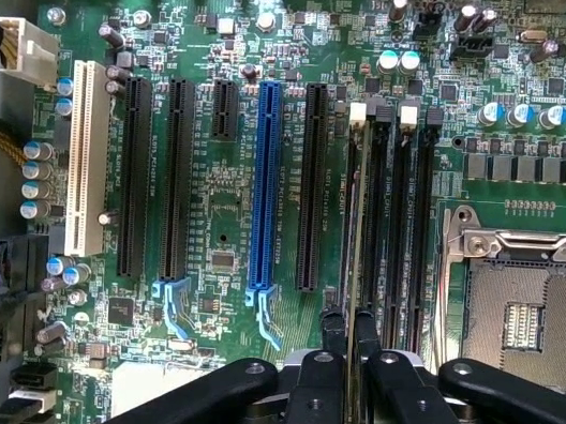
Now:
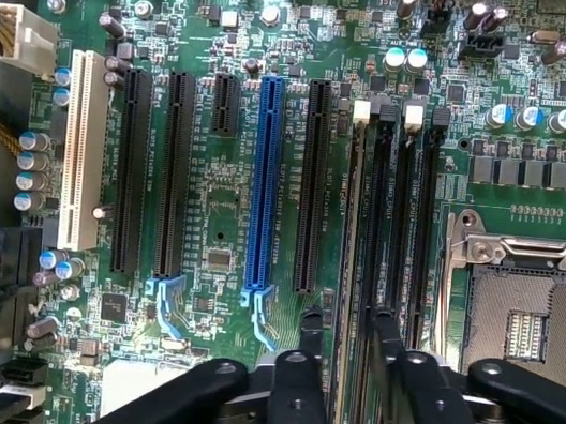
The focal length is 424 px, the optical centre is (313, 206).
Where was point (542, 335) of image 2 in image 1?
[539, 325]
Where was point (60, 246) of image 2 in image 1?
[67, 253]
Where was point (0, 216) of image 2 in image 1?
[7, 225]
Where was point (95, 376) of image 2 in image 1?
[105, 378]
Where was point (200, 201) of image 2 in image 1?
[203, 205]
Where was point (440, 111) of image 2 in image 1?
[433, 111]
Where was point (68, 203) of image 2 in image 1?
[73, 210]
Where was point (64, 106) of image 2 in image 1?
[67, 115]
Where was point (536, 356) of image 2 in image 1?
[533, 345]
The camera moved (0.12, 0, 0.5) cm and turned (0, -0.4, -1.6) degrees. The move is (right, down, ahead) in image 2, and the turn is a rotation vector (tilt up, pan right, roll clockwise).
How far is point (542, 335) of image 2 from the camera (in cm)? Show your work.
In image 1: (539, 325)
Lens distortion: small
Corrected for the turn = (539, 325) rotated by (0, 0.4, 1.6) degrees = (539, 332)
Parallax in x = 539 - 542 = -3 px, too small to triangulate
Depth ≈ 17.6 cm
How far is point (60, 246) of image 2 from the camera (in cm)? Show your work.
In image 1: (67, 253)
Lens distortion: small
Corrected for the turn = (67, 253) rotated by (0, 0.4, 1.6) degrees = (70, 246)
Parallax in x = 70 - 60 = 10 px
Pixels from centre = 70 - 313 = -243 px
Depth = (focal length × move right - pixels from centre × move ahead) / parallax = (424 × 0.12 - (-243) × 0.5) / 10 = (50.88 - (-121.5)) / 10 = 172.38 / 10 = 17.2 cm
